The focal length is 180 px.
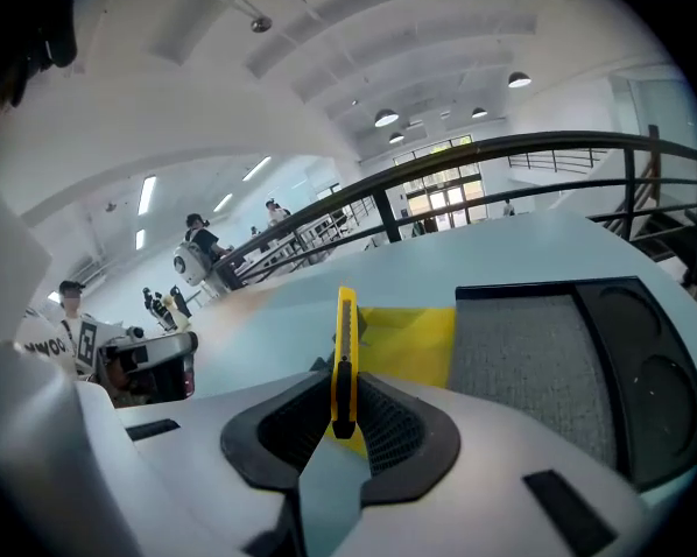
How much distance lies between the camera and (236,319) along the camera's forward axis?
648 millimetres

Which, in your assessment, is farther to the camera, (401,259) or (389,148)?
(389,148)

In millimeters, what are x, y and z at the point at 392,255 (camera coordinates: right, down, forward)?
(141, -74, 563)

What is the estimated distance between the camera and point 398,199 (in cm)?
588.8

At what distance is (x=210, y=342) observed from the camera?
56.6 centimetres

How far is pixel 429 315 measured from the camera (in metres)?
0.238

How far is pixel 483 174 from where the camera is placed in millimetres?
3940

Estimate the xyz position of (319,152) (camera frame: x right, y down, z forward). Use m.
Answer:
(-0.614, -2.801, 3.428)

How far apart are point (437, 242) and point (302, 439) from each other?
0.563 metres

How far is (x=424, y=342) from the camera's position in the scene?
23.8 cm

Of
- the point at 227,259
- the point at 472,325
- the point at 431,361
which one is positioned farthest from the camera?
the point at 227,259

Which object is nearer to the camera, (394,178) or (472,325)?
(472,325)

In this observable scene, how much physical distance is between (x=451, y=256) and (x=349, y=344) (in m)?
0.406

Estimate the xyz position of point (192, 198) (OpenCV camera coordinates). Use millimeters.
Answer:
(-3505, -1850, 3035)

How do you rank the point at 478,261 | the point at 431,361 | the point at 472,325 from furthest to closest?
the point at 478,261 > the point at 431,361 > the point at 472,325

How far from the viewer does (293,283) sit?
2.402 feet

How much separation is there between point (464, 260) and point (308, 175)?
5.294 m

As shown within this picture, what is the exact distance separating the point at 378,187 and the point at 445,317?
0.668 metres

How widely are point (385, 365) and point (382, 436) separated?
0.565 feet

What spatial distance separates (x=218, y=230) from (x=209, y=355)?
5.486 m

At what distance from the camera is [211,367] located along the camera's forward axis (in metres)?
0.399

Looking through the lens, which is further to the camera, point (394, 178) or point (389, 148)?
point (389, 148)

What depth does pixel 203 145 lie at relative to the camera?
4.303 feet
